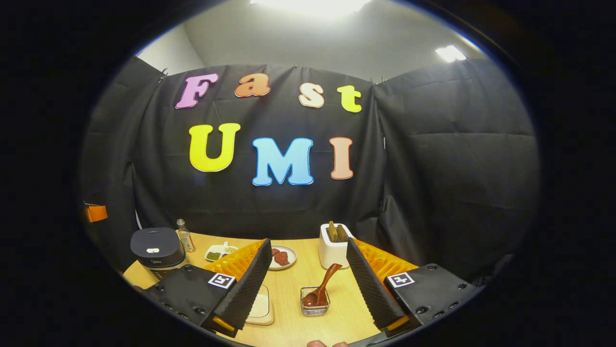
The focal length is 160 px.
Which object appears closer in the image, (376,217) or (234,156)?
(234,156)

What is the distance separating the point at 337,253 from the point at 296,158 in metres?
0.636

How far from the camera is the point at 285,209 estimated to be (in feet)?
2.983

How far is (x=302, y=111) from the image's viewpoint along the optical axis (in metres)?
0.940

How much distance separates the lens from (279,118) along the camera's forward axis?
89.1 cm

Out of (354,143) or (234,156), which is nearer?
(234,156)

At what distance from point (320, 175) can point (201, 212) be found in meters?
0.812

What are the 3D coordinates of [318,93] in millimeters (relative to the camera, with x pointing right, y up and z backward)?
(81, 683, -972)

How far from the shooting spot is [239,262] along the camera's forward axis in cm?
8.9

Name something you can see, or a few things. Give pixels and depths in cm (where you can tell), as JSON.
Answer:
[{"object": "small divided dish", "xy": [219, 251], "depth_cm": 58.5}, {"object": "white chopstick holder", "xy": [333, 250], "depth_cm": 52.8}, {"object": "small wire-mesh basket", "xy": [314, 303]}, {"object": "pale board", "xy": [261, 307]}]

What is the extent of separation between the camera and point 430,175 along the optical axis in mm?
690

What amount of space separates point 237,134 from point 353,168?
0.815 meters

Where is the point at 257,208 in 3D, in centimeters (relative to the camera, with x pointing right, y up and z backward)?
(-29.9, -21.6, -86.7)

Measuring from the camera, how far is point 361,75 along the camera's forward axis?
1088 millimetres

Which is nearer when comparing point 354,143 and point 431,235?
point 431,235

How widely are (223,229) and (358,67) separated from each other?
1.879 m

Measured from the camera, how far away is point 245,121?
2.730 ft

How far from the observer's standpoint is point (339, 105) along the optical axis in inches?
40.95
